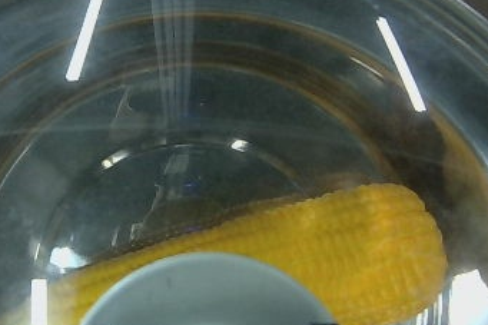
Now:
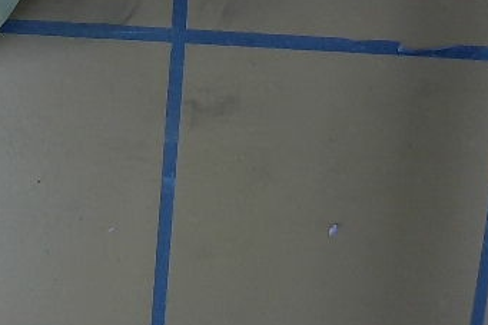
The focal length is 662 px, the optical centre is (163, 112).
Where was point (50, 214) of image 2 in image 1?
out of view
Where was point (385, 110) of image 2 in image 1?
out of view
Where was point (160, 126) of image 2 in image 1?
out of view
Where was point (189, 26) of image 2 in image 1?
out of view
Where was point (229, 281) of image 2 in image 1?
out of view
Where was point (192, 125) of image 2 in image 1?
out of view
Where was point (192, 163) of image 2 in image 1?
out of view
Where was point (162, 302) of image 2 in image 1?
out of view
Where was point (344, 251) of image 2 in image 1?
out of view
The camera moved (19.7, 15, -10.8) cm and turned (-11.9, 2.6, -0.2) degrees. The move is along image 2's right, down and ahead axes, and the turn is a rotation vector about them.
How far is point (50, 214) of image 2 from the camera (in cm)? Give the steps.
Same point in image 1: out of view, so can't triangulate
Depth by eye ≈ 47.4 cm
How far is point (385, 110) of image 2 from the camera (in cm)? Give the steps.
Same point in image 1: out of view, so can't triangulate
Depth by eye ≈ 46.4 cm
